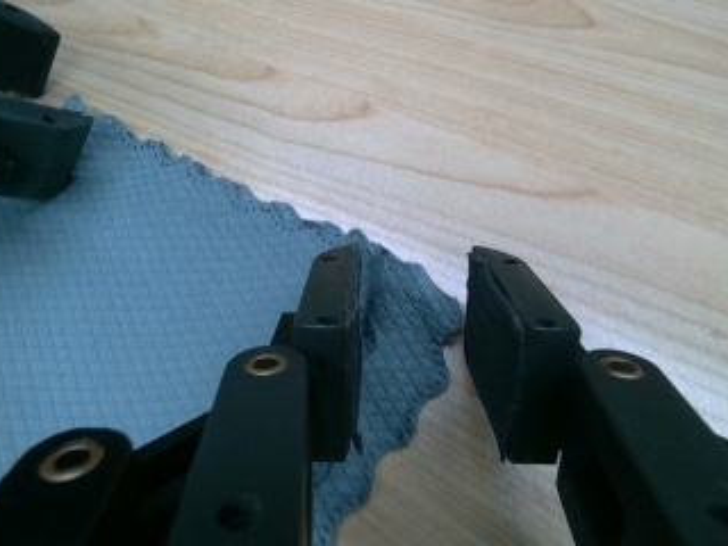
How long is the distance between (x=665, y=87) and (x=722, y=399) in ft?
0.291

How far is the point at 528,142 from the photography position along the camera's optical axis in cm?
13.3

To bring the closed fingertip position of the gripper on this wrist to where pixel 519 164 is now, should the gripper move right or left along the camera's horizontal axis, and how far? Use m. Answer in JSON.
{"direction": "right", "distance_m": 0.030}

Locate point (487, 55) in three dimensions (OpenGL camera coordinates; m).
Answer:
(0.037, 0.066, -0.148)

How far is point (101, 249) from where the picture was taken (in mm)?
111

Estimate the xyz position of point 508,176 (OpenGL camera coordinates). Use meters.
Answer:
(0.038, 0.025, -0.129)

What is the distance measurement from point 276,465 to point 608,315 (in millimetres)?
88

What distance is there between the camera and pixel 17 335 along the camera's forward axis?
0.334ft

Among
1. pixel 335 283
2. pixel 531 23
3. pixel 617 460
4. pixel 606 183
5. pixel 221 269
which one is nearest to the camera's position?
pixel 617 460

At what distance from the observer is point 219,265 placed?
10.6 centimetres

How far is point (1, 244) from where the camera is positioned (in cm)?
12.7

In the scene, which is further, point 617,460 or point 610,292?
point 610,292

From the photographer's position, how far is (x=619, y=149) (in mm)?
130

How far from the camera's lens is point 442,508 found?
0.096 m

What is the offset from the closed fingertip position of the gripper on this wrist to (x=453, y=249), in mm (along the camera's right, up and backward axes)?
(11, 12, -8)

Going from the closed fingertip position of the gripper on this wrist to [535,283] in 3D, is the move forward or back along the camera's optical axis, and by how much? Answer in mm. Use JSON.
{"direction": "back", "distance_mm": 32}

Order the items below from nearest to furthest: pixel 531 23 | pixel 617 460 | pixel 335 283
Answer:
pixel 617 460
pixel 335 283
pixel 531 23

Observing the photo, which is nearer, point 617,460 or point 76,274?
point 617,460

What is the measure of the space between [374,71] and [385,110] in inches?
0.63

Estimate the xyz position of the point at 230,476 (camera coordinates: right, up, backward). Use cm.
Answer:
(-1.4, -2.1, -5.1)

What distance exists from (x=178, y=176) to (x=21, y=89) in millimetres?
69

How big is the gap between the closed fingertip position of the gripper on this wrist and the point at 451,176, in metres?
0.038

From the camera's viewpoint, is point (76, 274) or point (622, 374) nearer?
point (622, 374)

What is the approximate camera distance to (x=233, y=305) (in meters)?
0.101

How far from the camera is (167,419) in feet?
0.300

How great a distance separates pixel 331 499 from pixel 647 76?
142 millimetres
